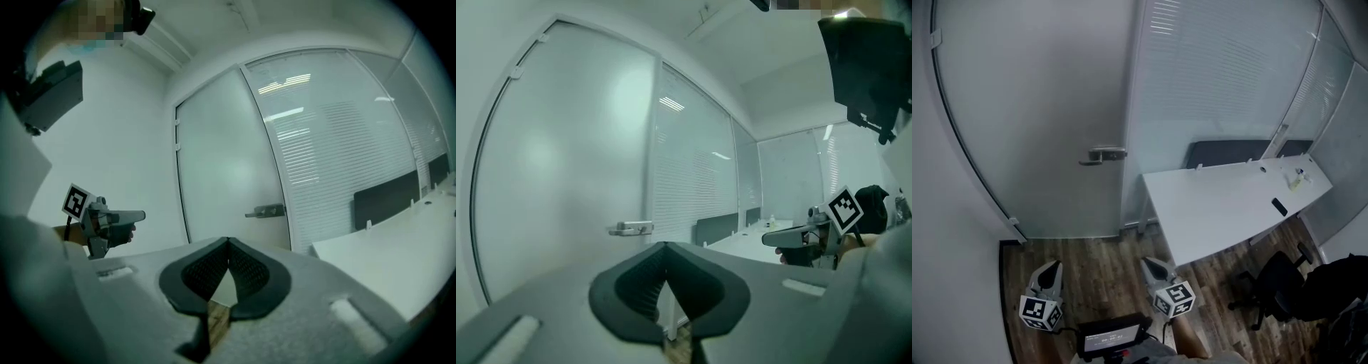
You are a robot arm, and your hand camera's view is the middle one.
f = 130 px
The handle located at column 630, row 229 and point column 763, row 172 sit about 260.7 centimetres from each other.
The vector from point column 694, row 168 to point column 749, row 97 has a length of 272.2 centimetres.
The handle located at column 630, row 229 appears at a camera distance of 56.9 centimetres.
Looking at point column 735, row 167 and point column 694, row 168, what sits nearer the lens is point column 694, row 168.
